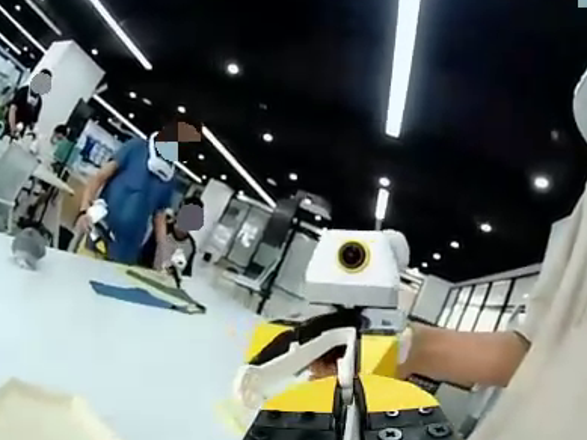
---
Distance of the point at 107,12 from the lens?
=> 8.8 feet
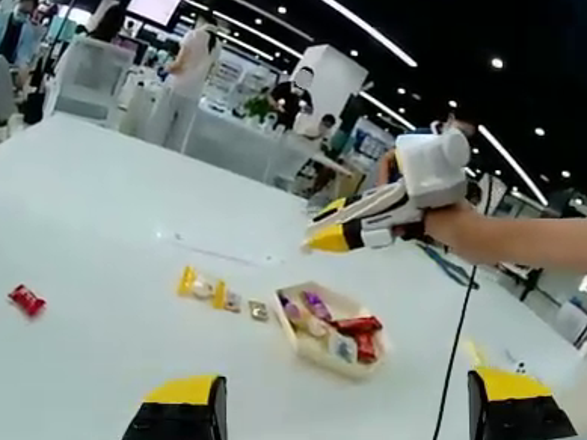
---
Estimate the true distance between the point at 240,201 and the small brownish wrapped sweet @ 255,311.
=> 1.6 feet
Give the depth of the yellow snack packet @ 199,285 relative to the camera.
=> 1.5 feet
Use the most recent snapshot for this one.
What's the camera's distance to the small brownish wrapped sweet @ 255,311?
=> 1.6 feet
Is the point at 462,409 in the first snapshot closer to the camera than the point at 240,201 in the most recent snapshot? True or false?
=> false
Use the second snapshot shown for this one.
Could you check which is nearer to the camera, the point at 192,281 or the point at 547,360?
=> the point at 192,281
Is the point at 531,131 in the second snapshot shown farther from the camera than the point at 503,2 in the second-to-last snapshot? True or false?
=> true
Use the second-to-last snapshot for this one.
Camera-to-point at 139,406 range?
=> 1.6 feet
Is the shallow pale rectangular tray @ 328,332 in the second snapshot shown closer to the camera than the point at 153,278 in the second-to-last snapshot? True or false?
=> true
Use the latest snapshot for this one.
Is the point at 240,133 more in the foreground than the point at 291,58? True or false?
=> true
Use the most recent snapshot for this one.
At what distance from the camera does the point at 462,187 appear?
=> 1.0 feet
